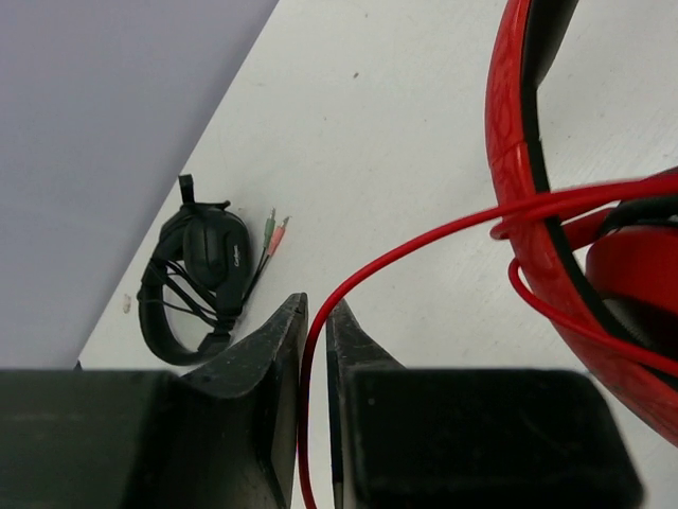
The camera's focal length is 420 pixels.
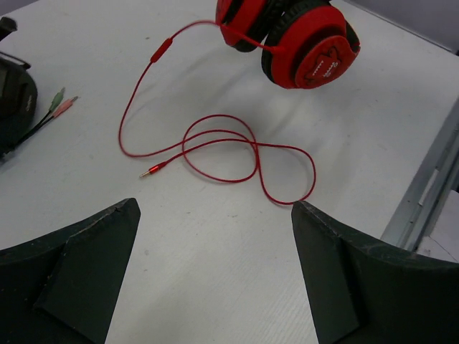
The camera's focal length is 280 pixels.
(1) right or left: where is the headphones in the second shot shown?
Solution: Right.
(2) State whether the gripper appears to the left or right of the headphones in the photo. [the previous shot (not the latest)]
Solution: Right.
